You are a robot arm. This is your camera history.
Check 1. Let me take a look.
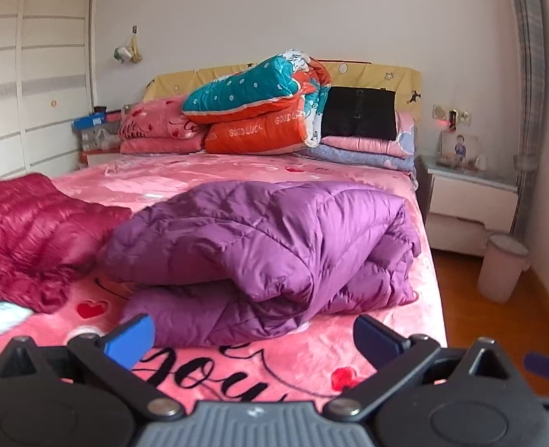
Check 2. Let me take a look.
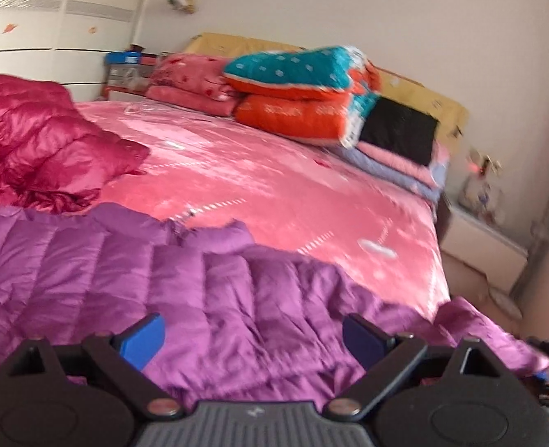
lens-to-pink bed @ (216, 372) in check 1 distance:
0.9 feet
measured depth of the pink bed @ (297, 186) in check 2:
2.5 feet
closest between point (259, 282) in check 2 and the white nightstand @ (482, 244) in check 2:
point (259, 282) in check 2
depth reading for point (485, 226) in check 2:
4.0 feet
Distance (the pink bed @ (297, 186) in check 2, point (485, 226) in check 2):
3.4 feet
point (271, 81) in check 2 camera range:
4.0 feet
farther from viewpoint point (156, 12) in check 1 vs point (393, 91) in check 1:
point (156, 12) in check 1
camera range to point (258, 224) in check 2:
1.7 feet
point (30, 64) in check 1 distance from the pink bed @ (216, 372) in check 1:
8.6 feet
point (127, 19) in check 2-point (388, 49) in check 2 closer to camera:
point (388, 49) in check 2
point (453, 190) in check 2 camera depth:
5.1 feet
